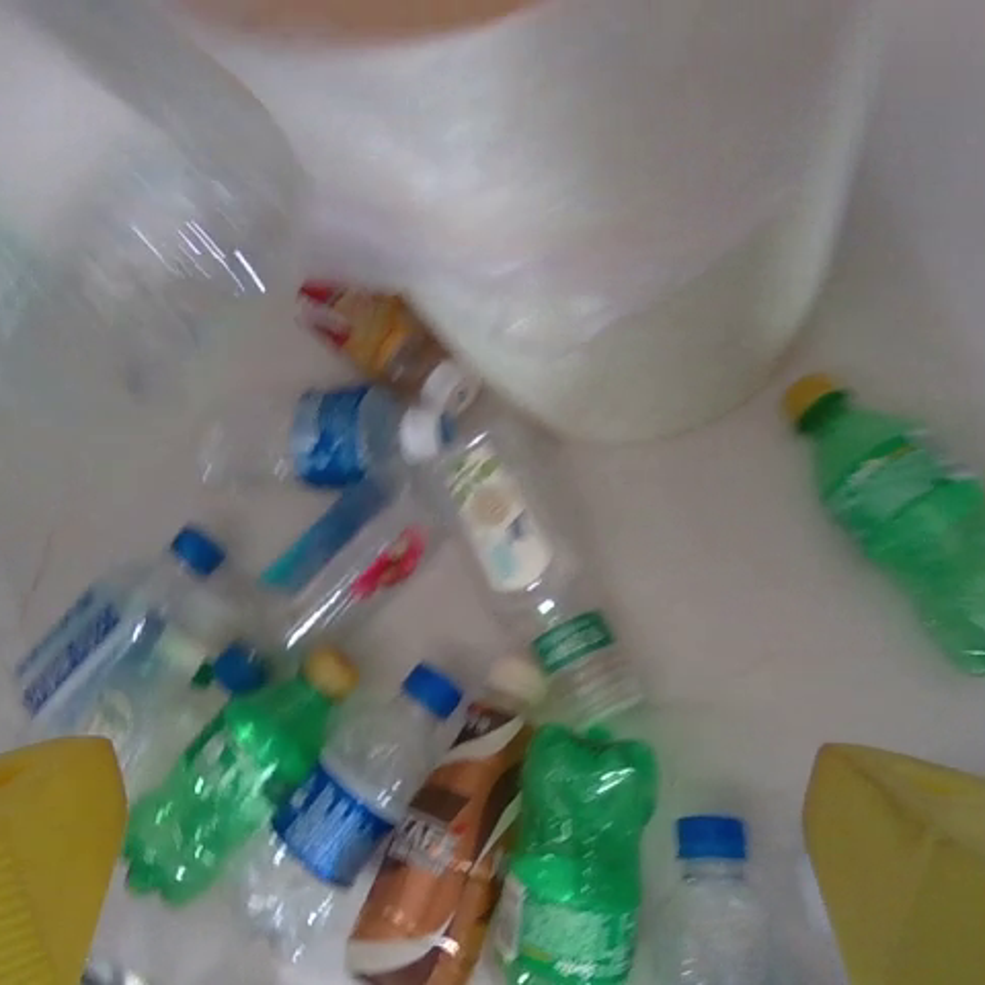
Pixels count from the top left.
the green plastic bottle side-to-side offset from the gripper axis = right: 19.8 cm
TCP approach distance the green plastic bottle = 23.4 cm
